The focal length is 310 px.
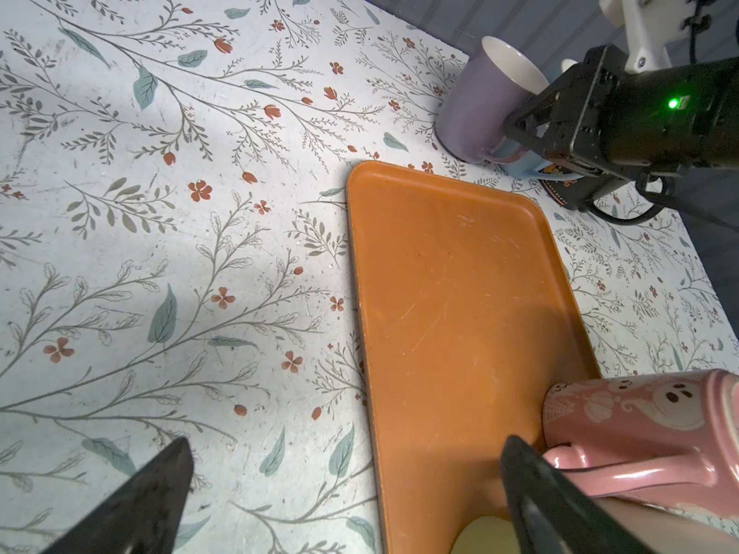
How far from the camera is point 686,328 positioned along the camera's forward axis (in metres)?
0.493

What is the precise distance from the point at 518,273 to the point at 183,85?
364 mm

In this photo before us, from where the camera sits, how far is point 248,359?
0.654 feet

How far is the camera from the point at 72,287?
0.167 m

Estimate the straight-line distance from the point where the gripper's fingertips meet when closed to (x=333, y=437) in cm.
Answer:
12.6

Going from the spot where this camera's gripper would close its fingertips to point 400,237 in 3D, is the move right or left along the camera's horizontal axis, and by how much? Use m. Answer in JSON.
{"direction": "right", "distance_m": 0.035}

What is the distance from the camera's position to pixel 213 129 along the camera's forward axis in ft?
0.801

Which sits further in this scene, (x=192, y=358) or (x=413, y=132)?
(x=413, y=132)

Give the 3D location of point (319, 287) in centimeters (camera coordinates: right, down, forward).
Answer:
(-4.0, 0.8, 24.0)

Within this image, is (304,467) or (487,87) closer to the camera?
(304,467)

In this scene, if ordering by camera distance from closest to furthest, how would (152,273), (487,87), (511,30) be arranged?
(152,273) < (487,87) < (511,30)

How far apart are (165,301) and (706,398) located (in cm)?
34.8

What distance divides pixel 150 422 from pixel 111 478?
0.027 meters

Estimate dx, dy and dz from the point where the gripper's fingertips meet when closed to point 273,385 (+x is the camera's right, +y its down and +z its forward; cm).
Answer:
(-5.6, 1.6, 10.7)

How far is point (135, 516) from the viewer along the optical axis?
0.066m

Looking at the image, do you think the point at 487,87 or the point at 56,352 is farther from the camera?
the point at 487,87

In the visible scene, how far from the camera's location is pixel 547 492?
3.03 inches

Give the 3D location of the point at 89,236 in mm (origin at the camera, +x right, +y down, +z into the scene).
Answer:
(-173, -24, 180)

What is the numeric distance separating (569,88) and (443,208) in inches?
5.17

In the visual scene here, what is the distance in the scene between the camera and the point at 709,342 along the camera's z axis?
512 millimetres

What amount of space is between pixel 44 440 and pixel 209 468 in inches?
3.15

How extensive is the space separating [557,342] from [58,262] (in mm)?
424

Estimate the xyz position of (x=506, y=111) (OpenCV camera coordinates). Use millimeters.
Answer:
(134, -153, 319)

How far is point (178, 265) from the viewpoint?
0.651 ft

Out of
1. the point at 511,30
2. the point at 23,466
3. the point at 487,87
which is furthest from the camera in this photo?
the point at 511,30

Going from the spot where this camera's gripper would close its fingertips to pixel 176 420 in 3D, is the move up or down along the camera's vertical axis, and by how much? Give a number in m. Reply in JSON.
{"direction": "down", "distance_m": 0.026}

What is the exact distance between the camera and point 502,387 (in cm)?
28.7
